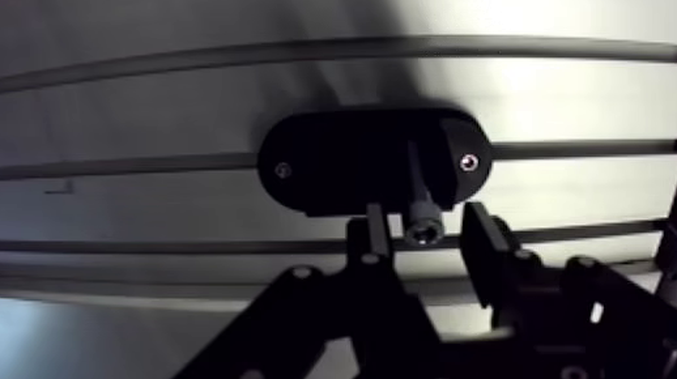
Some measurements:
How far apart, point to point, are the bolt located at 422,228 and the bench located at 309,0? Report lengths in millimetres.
In the real scene, the bolt located at 422,228 and the bench located at 309,0 are separated by 100 millimetres, point to point.

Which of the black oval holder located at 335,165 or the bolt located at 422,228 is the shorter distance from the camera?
Comparing the black oval holder located at 335,165 with the bolt located at 422,228, the nearer to the camera is the bolt.

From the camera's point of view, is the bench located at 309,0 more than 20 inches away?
No

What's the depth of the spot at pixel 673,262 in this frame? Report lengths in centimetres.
From the lens, the spot at pixel 673,262 is about 25.5 centimetres away.

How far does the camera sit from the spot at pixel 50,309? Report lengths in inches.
From the lens, the spot at pixel 50,309 is about 10.6 inches away.

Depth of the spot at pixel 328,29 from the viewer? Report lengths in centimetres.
The spot at pixel 328,29 has a depth from the camera of 19.7 centimetres.

